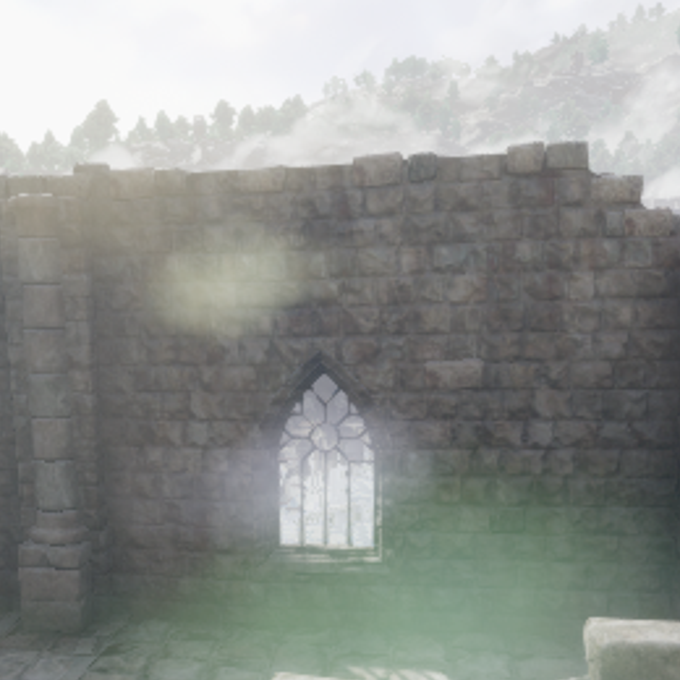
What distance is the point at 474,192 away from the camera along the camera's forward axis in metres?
11.8

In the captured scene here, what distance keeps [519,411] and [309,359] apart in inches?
120

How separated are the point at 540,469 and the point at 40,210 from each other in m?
8.00

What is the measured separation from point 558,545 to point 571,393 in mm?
2205

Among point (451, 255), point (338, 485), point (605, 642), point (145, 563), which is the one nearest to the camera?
point (605, 642)

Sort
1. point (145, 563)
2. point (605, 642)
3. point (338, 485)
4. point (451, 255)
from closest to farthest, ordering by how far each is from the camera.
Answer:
point (605, 642) < point (451, 255) < point (145, 563) < point (338, 485)

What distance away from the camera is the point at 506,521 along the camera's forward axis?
40.0 ft

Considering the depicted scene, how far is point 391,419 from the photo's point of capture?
40.0 feet

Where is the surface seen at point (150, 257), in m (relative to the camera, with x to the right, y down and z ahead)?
(-2.85, -1.21, 12.29)

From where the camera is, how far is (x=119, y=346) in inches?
491

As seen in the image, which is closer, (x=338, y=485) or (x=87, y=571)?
(x=87, y=571)

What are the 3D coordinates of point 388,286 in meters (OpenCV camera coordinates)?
(0.64, -0.74, 12.03)

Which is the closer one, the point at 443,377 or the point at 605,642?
the point at 605,642

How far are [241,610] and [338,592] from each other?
156 centimetres

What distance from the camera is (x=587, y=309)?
11919 millimetres

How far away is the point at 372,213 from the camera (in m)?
11.9

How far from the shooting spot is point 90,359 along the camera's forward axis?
1220 cm

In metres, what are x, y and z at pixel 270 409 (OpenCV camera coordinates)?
(-1.07, 1.05, 12.34)

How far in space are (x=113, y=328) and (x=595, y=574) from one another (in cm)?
790

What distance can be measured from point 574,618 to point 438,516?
244cm

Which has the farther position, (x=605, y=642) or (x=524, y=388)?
(x=524, y=388)

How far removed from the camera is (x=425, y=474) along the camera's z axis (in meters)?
12.2

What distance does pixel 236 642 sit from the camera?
12.1m
